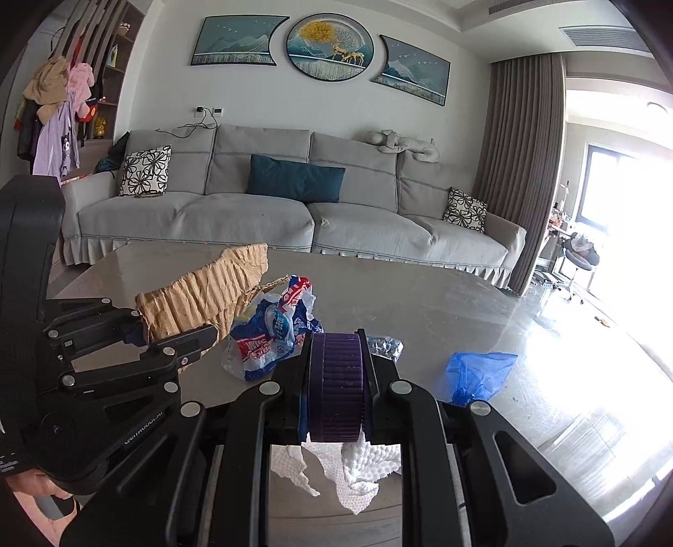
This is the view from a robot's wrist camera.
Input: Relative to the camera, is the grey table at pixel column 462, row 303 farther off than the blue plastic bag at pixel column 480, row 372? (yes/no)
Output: Yes
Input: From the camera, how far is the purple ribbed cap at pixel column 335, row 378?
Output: 8.6 cm, roughly.
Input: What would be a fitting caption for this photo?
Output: Gripper at work over a littered living room table.
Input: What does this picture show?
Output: A black gripper holds a purple ribbed object above a table scattered with crumpled wrappers and paper, with a sofa and wall art in a living room behind.
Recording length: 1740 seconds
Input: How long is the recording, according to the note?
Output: The recording is 1740 seconds long.
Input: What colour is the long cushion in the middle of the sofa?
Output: The long cushion is dark teal.
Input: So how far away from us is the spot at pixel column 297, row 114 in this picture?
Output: 184.2 cm from the camera.
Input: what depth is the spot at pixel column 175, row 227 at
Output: It's 115.5 cm away.
